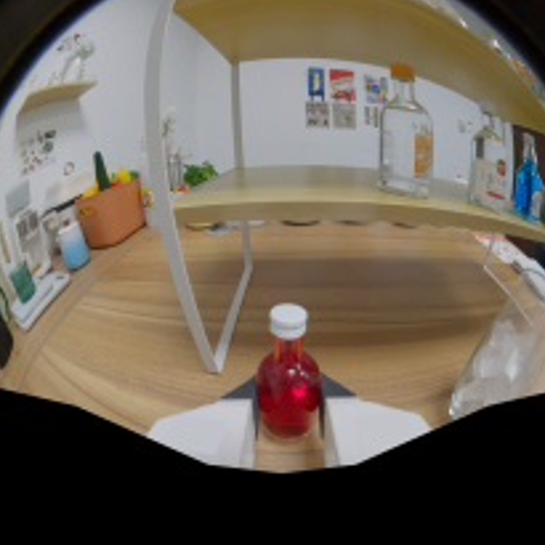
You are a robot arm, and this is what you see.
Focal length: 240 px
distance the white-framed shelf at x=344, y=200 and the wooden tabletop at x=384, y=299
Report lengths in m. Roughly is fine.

0.22 meters

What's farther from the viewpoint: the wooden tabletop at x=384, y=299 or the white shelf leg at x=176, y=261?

The wooden tabletop

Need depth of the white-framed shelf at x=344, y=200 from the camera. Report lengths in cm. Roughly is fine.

11 centimeters

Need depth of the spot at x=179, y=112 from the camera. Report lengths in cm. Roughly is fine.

128 centimeters

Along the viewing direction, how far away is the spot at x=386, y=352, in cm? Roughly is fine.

21 centimeters

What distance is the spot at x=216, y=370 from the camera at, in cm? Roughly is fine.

20 centimeters

